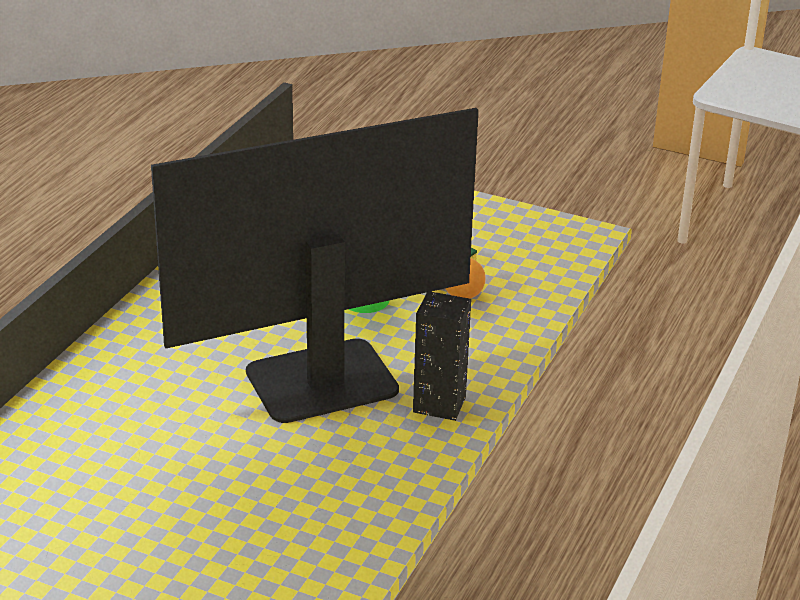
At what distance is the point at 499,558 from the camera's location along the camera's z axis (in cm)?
354.0

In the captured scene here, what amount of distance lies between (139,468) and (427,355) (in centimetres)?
47.4

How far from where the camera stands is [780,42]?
229.71 inches

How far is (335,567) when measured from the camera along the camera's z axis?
2279mm

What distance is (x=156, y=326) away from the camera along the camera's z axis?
9.072 feet

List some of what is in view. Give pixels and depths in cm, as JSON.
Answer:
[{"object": "monitor", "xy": [315, 247], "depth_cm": 246.0}]

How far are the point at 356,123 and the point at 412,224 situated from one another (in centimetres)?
273.8

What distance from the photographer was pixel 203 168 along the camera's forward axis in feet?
7.67

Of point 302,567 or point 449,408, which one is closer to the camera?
point 302,567

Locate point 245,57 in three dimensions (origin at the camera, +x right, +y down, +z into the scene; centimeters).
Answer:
(-53.5, -84.0, 558.9)

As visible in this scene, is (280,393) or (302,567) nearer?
(302,567)

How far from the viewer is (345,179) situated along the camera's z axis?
244.7 cm

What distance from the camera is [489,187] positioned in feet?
16.10

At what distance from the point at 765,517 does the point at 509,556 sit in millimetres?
623

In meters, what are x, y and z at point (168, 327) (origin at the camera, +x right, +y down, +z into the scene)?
(-0.353, 0.042, 2.461)

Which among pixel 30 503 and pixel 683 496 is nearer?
pixel 683 496

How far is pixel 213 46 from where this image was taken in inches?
217.88

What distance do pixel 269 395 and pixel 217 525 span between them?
0.31 meters
